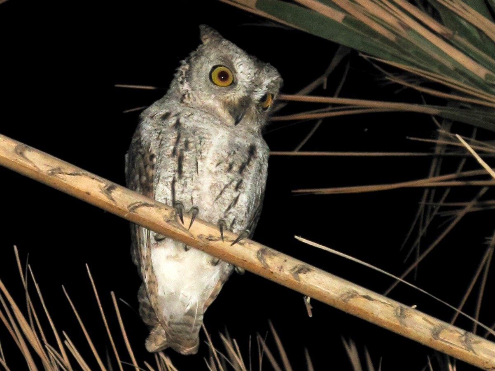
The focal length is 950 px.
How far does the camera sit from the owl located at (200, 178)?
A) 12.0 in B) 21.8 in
B
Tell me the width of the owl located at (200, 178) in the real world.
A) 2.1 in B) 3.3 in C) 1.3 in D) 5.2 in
B
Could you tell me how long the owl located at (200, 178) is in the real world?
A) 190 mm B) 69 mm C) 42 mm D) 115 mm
A
